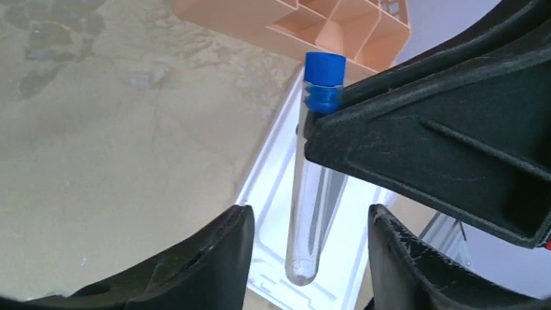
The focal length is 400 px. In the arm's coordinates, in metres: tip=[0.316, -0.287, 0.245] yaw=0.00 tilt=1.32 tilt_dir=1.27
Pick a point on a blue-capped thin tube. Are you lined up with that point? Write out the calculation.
Blue-capped thin tube: at (320, 183)
Spot straight below the gripper: (77, 250)
Error right in the picture ≈ -0.014 m (as if seen from straight overhead; perspective puts the point's pixel right of the landing spot)
Error up in the picture ≈ 0.006 m
Picture right, in the arm's axes = (cos(yaw), sin(yaw)) = (cos(0.00), sin(0.00)) = (1.000, 0.000)
Picture up, in the arm's axes = (-sin(yaw), cos(yaw)) = (0.000, 1.000)
Move = error right · picture right + error up · picture up = -0.014 · (1.000, 0.000) + 0.006 · (0.000, 1.000) = (-0.014, 0.006) m
Goal = tip + move = (0.316, -0.287) + (-0.014, 0.006) = (0.302, -0.281) m
Length of the move = √((-0.014)² + 0.006²) = 0.015 m
Lined up (within 0.02 m)? 0.015 < 0.02, so yes
